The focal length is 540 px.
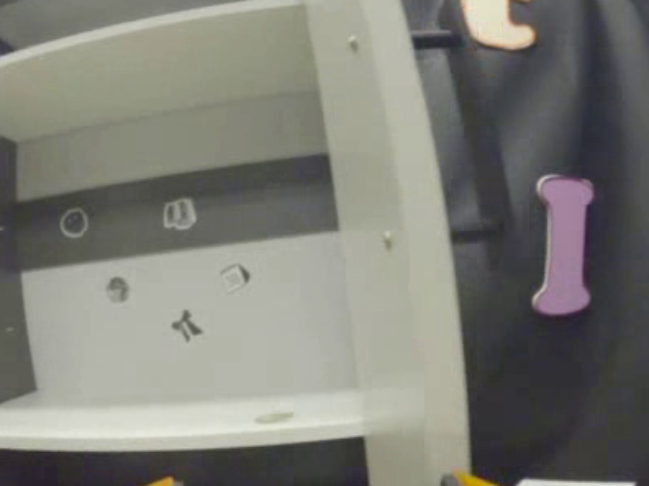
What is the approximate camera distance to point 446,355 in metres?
0.160

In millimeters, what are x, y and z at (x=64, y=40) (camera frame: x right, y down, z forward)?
(-263, -245, 458)

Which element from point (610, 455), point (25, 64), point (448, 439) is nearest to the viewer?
point (448, 439)

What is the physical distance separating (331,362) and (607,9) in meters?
1.026

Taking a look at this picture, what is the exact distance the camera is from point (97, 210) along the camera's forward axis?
717 mm

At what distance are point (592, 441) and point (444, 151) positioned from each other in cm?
72.0

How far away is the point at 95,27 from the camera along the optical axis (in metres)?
0.660

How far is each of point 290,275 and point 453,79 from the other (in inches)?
22.19

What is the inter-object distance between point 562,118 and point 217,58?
26.99 inches

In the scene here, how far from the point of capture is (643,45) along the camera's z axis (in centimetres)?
90.4

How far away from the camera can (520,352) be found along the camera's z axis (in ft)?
2.980

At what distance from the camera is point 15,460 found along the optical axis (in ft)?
1.924

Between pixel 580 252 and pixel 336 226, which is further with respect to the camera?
pixel 580 252

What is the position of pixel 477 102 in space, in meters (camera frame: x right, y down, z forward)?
(0.293, -0.307, 0.941)

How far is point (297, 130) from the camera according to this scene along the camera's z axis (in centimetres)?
71.6

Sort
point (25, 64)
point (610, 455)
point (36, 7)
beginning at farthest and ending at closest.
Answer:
point (610, 455) → point (36, 7) → point (25, 64)

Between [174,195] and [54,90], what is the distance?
0.792 feet

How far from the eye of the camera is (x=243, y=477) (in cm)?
71.5

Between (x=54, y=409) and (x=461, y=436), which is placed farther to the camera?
(x=54, y=409)

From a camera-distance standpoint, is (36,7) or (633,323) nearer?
(36,7)

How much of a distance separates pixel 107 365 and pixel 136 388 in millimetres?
59

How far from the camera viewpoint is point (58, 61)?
481 mm

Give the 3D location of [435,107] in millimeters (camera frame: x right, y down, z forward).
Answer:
(209, -293, 947)
